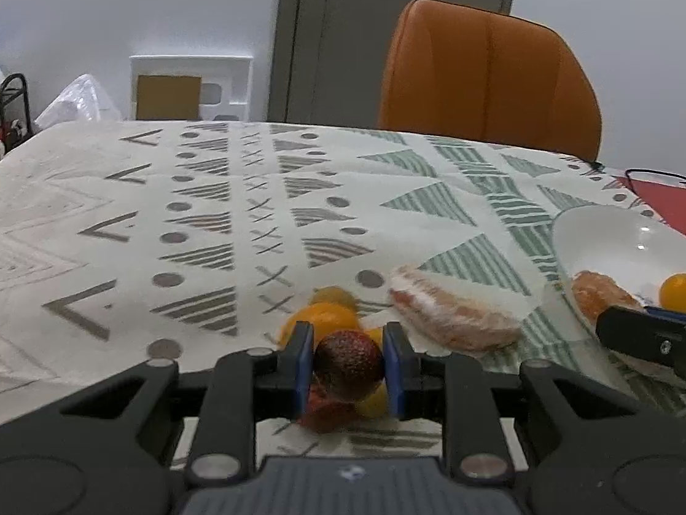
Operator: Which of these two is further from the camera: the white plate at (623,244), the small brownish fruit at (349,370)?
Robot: My answer is the white plate.
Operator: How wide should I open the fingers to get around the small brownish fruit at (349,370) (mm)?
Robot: It measures about 20 mm.
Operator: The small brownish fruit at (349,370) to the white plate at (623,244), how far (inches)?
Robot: ~12.6 in
